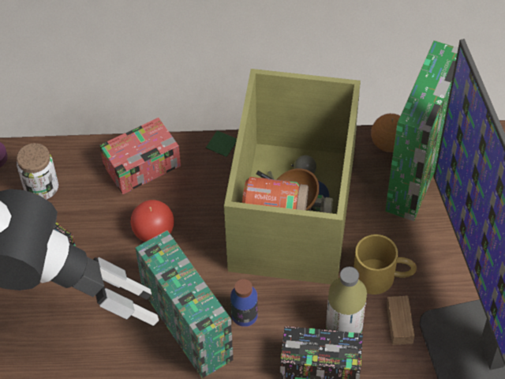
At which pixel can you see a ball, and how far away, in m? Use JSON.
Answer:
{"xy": [305, 163], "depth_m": 2.365}

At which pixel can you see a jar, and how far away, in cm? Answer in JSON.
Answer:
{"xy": [275, 193], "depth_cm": 212.9}

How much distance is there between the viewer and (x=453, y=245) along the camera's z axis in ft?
7.619

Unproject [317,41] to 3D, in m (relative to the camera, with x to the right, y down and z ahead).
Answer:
(0.180, -0.410, 3.485)

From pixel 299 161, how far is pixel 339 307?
1.223 ft

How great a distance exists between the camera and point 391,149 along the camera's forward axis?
7.896ft

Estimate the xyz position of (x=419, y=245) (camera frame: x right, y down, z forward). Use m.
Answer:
(0.308, 0.103, 2.324)

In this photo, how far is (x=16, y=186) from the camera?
94.81 inches

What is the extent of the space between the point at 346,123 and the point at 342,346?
0.452 meters

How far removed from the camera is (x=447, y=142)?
2.114 metres

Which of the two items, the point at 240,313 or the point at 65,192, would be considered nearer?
the point at 240,313

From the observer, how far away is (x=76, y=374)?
218.7 cm

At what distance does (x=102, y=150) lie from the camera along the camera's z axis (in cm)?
237.1

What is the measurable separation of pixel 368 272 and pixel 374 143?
320mm

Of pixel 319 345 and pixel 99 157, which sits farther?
pixel 99 157

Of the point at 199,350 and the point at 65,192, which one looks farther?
the point at 65,192

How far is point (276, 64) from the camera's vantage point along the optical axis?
135.49 inches

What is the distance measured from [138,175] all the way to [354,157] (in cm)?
41.9

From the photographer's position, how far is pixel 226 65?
11.288 ft
